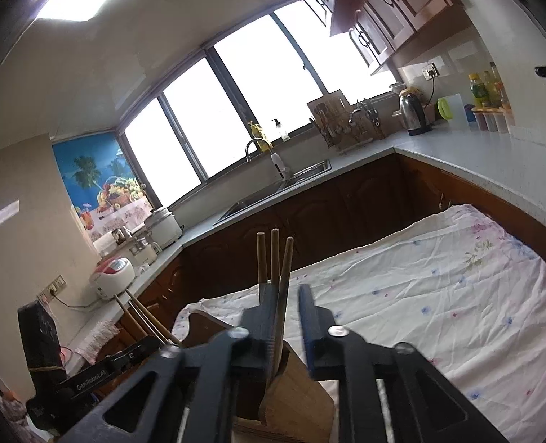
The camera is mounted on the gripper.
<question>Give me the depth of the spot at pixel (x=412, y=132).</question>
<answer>3.2 feet</answer>
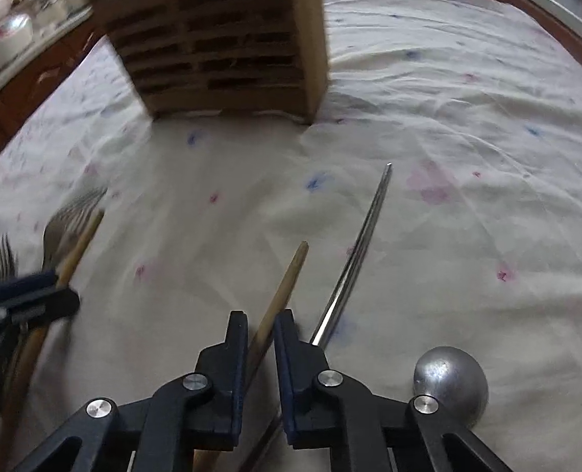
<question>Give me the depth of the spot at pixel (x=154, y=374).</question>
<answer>0.4 feet</answer>
